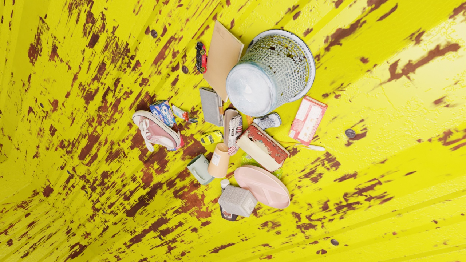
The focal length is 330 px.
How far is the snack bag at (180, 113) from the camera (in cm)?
129.0
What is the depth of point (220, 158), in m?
1.24
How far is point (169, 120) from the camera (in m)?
1.32
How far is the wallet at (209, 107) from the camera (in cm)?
118.1
